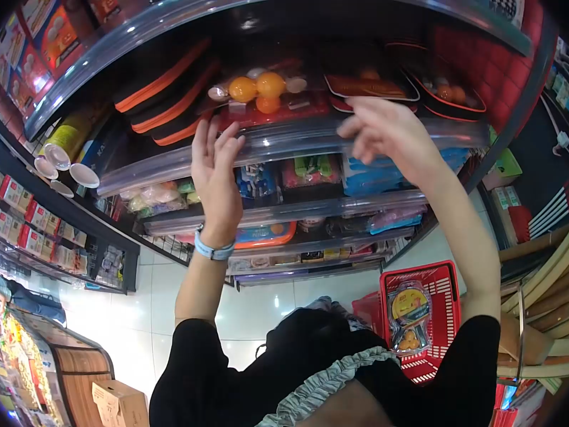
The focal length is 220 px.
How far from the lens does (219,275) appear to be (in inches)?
12.35

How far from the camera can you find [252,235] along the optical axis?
0.70m

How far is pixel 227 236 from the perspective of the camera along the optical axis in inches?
11.10

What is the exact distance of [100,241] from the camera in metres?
1.22

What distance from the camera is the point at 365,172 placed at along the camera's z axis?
0.45 metres

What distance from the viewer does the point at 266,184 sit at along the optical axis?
56.5 centimetres

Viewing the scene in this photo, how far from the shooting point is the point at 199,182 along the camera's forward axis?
251mm

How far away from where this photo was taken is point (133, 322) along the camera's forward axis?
1365 mm

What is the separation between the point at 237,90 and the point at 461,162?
529mm

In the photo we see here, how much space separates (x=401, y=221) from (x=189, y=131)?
70.8 cm

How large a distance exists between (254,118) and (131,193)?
0.40 m

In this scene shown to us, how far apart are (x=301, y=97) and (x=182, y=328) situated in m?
0.42

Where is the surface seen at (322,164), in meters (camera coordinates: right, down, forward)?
(0.091, -0.117, 0.508)

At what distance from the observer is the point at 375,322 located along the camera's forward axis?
863mm

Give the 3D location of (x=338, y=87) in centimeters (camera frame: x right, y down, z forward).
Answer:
(8.8, -20.1, 30.2)

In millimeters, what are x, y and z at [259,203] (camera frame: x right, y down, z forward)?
(-60, -26, 538)
